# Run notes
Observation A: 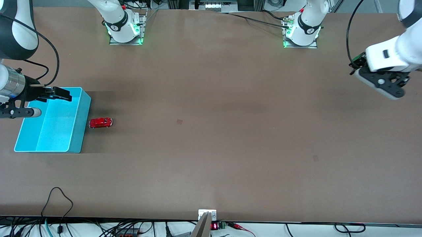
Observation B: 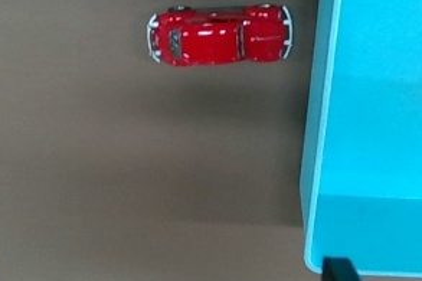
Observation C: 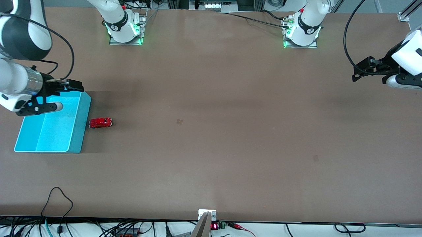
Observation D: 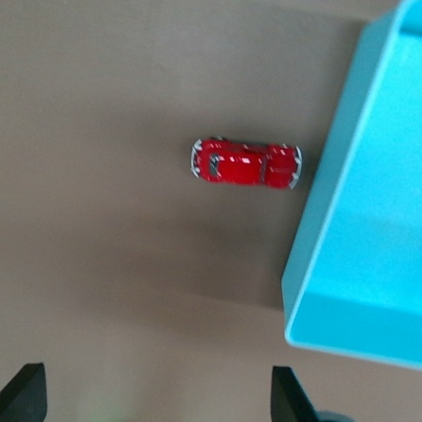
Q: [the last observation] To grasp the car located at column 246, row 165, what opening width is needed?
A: Looks like 4.4 cm.
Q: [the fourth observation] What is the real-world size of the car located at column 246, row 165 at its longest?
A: About 11.7 cm.
